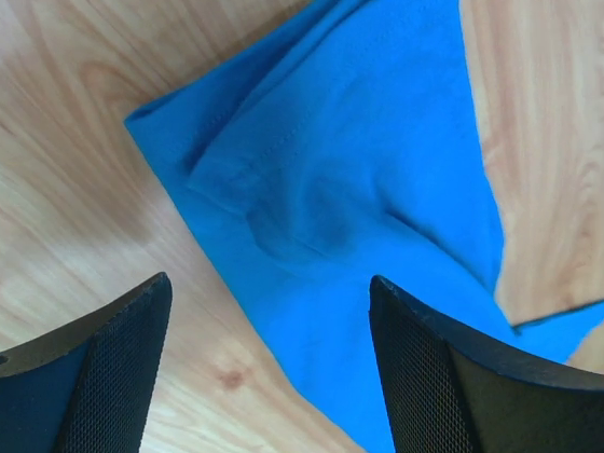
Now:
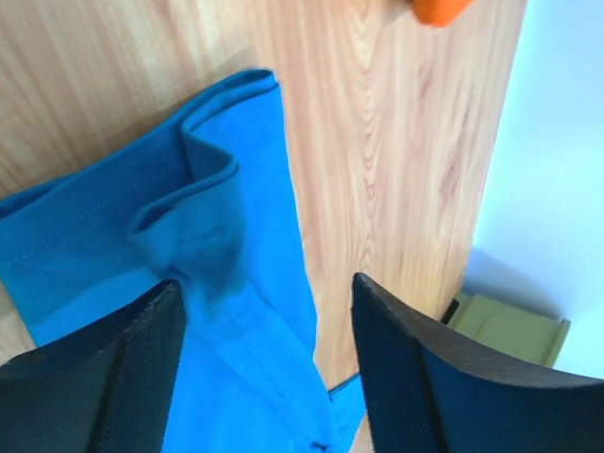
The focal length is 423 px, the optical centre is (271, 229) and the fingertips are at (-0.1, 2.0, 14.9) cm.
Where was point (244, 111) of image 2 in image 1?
out of view
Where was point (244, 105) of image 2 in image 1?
out of view
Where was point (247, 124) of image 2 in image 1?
[410, 2]
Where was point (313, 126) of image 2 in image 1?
out of view
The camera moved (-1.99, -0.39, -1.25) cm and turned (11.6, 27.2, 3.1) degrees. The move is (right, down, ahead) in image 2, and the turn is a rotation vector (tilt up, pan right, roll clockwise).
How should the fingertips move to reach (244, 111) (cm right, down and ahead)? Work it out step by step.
In image 1: out of view, so can't triangulate
Depth by eye ≈ 17.0 cm
Right of the camera = (x - centre x) × depth / focal length = (244 - 271) × 17.0 / 423 = -1.1 cm
Down from the camera = (y - centre y) × depth / focal length = (111 - 229) × 17.0 / 423 = -4.7 cm
Offset = (right, down, depth) - fingertips = (-1.1, -4.7, 17.0) - (-0.1, 2.0, 14.9) = (-1.0, -6.7, 2.1) cm
Would the fingertips close on that exact spot? no
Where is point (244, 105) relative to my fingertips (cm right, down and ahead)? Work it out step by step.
In image 1: out of view, so can't triangulate
Depth by eye ≈ 16.9 cm
Right of the camera = (x - centre x) × depth / focal length = (244 - 271) × 16.9 / 423 = -1.1 cm
Down from the camera = (y - centre y) × depth / focal length = (105 - 229) × 16.9 / 423 = -5.0 cm
Offset = (right, down, depth) - fingertips = (-1.1, -5.0, 16.9) - (-0.1, 2.0, 14.9) = (-1.0, -7.0, 2.0) cm
Would the fingertips close on that exact spot? no
